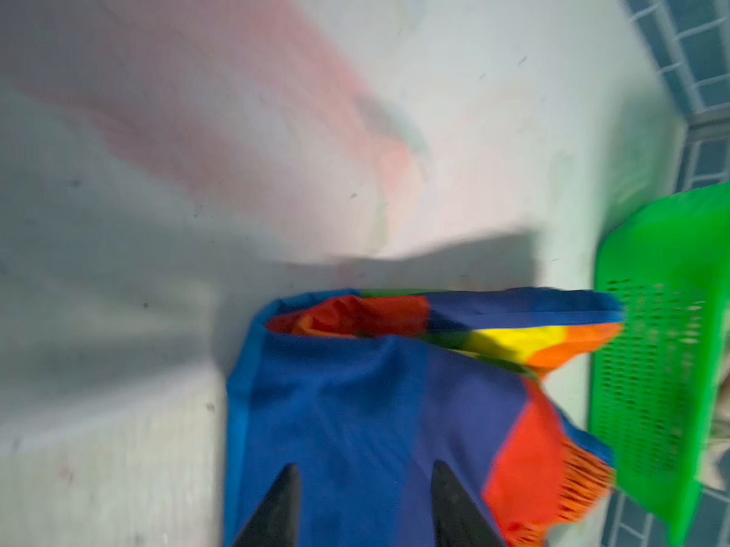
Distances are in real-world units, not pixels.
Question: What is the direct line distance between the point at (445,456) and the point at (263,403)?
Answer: Approximately 75mm

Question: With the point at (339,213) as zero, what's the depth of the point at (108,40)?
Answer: Approximately -49mm

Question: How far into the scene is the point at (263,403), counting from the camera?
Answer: Approximately 111mm

